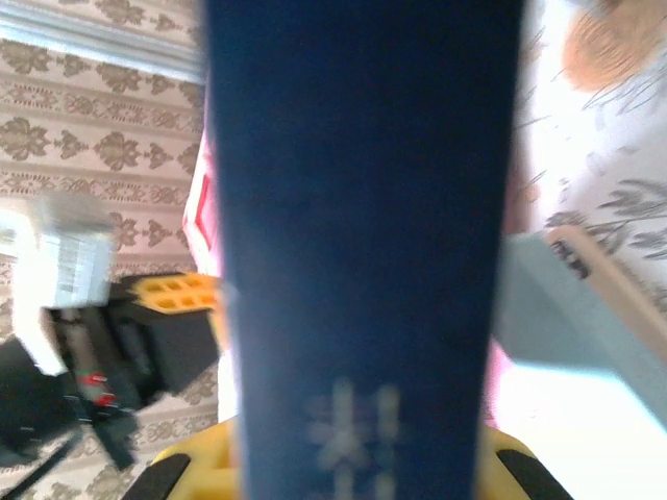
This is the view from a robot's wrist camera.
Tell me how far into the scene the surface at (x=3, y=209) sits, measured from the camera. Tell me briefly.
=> Around 161 mm.
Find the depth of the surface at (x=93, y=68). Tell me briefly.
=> 690 mm, roughly.
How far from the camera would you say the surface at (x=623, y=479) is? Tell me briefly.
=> Roughly 179 mm.
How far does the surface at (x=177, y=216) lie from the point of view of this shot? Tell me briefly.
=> 748 mm or so.
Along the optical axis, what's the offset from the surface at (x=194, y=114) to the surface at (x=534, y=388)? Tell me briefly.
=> Something like -563 mm.
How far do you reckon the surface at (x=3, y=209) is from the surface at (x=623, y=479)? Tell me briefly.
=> Around 287 mm, point to point.
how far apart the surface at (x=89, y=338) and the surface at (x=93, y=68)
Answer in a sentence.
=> The distance is about 682 mm.
